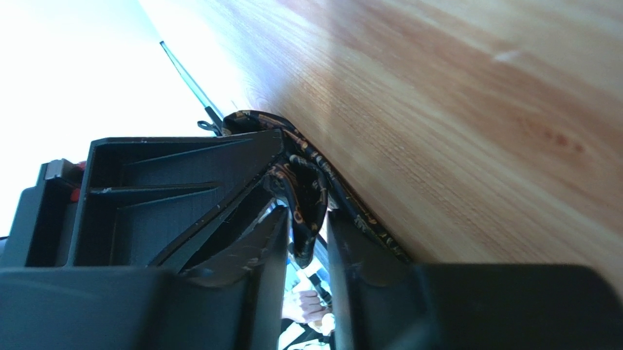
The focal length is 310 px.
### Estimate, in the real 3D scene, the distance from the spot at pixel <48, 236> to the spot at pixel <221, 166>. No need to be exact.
Around 7 centimetres.

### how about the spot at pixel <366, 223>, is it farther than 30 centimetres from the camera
no

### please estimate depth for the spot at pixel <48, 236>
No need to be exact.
12 centimetres.

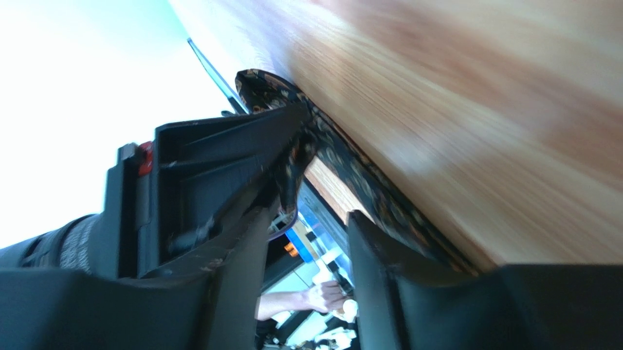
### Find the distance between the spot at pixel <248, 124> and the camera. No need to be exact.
About 17 centimetres from the camera.

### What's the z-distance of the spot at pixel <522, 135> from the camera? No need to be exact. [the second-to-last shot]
Roughly 4 centimetres from the viewpoint.

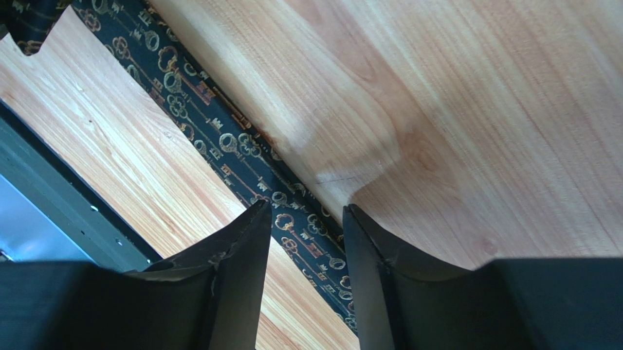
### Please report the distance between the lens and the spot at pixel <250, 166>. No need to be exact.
About 15 centimetres.

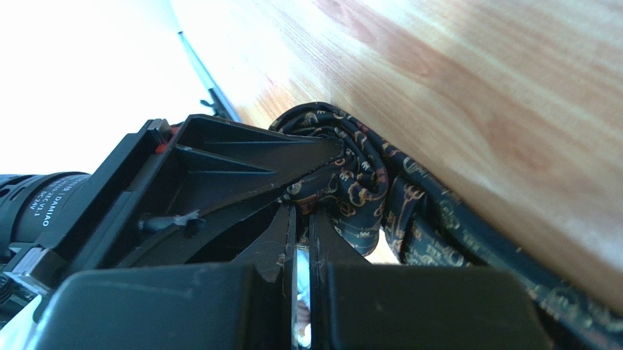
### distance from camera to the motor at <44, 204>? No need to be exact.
Around 13 centimetres.

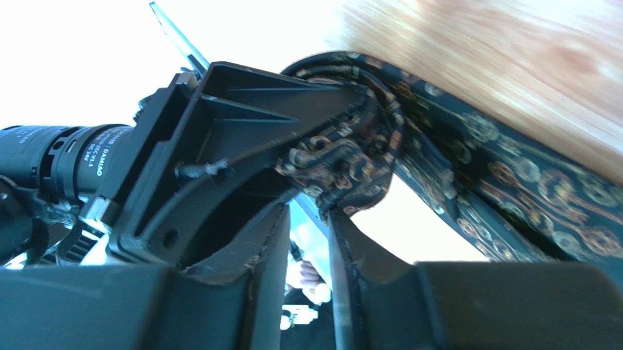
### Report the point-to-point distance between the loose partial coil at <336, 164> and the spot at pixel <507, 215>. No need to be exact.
It's about 7 centimetres.

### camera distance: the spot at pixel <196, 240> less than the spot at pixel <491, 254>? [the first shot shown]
no

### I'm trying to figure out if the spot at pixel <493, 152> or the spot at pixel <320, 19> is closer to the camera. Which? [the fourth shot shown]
It's the spot at pixel <493, 152>.

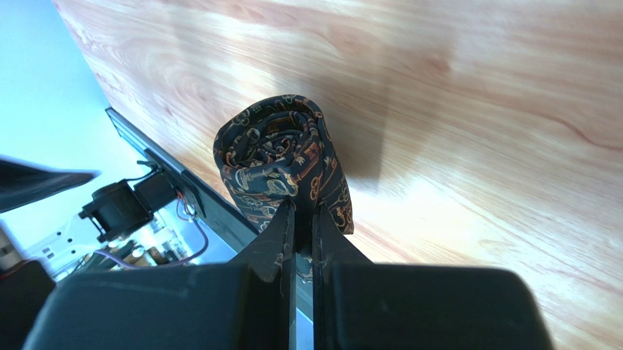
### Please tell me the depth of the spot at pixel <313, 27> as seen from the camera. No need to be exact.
16 centimetres.

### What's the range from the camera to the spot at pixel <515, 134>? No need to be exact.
Its depth is about 12 centimetres.

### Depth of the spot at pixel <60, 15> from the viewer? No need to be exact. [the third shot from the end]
Close to 62 centimetres.

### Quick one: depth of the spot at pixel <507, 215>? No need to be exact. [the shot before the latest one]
12 centimetres, roughly.

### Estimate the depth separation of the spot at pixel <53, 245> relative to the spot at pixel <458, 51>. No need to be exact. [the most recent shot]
by 34 centimetres

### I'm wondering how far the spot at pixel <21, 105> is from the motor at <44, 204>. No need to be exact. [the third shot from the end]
About 75 centimetres.

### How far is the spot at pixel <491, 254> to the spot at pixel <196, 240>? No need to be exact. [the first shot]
It's about 10 centimetres.

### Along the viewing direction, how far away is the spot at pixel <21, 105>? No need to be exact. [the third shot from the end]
67 centimetres, roughly.

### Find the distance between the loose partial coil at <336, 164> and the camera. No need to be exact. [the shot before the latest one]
The loose partial coil at <336, 164> sits about 14 centimetres away.

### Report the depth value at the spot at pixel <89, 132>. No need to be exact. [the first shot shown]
It's about 62 centimetres away.

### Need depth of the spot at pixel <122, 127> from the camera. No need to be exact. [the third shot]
Somewhere near 20 centimetres.

